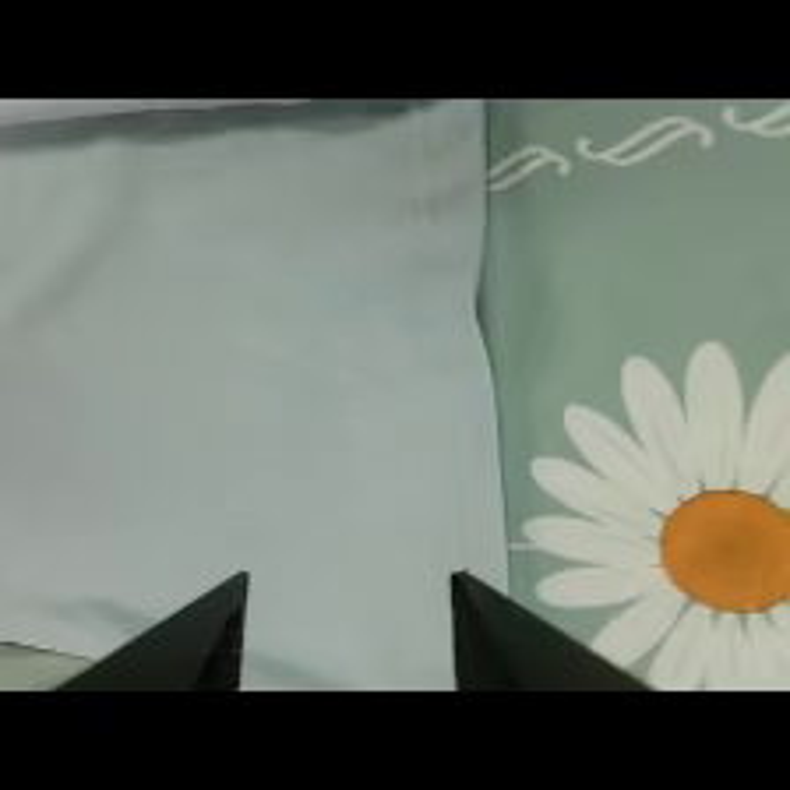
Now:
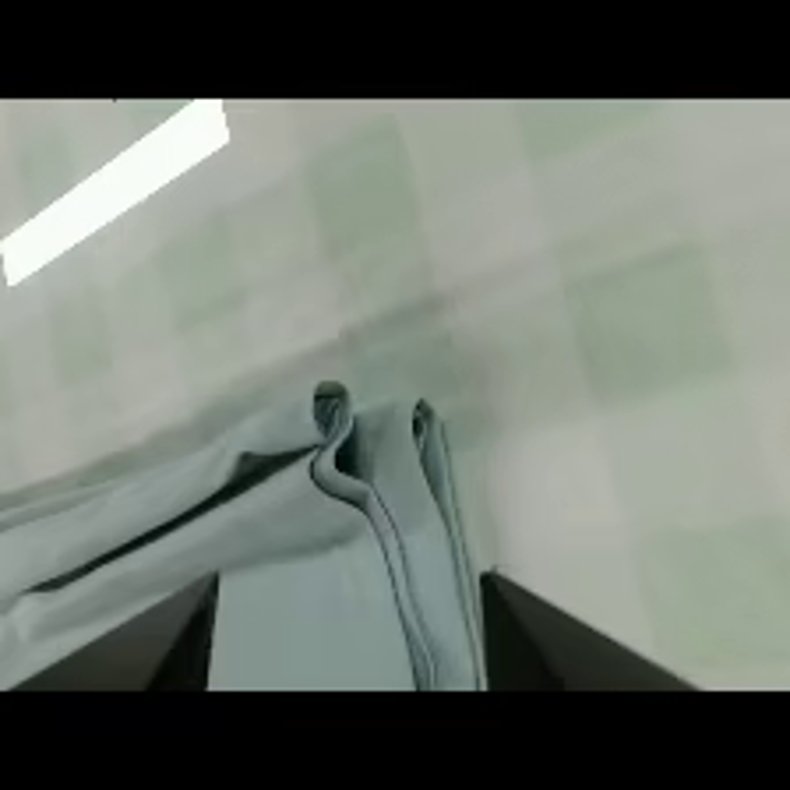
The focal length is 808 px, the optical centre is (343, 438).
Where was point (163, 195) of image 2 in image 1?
out of view
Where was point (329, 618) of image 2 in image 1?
out of view
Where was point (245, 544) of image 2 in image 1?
out of view
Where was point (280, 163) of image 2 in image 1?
out of view
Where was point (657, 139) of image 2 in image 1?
out of view
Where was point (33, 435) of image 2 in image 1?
out of view
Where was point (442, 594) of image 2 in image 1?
out of view
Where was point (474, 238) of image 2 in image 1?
out of view
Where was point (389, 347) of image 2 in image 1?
out of view
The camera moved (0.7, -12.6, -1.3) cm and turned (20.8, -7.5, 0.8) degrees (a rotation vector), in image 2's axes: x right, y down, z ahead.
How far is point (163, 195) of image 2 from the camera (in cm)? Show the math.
Same point in image 1: out of view, so can't triangulate
Depth: about 33.4 cm
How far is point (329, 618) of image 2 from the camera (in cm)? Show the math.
Same point in image 1: out of view, so can't triangulate
Depth: about 28.6 cm
